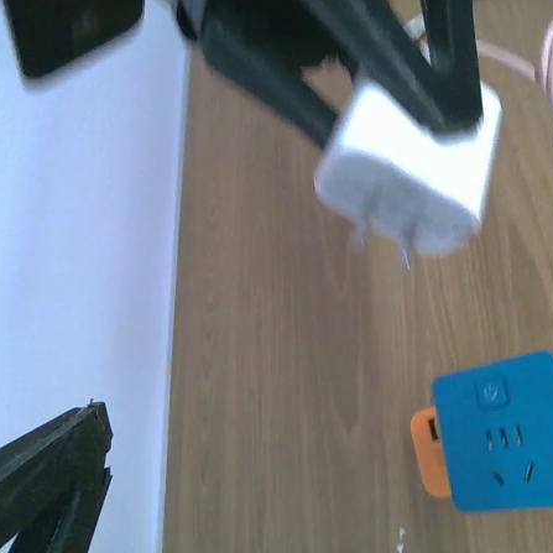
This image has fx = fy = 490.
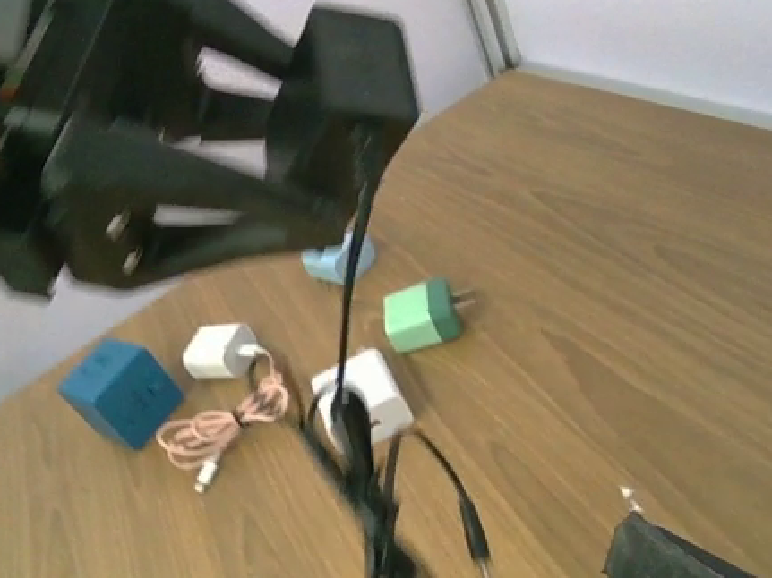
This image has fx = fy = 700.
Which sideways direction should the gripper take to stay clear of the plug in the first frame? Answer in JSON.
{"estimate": "left"}
